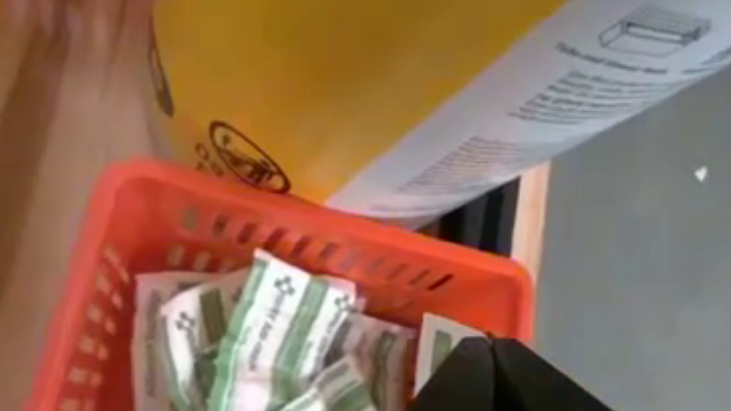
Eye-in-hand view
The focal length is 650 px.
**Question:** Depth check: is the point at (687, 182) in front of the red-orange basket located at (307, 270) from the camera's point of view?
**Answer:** nope

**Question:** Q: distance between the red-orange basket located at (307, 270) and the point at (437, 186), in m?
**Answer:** 0.055 meters

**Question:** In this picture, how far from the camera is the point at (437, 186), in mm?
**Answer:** 143 millimeters

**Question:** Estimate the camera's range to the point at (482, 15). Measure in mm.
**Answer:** 84 millimeters

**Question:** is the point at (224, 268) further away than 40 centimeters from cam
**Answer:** nope

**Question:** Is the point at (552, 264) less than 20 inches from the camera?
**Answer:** nope

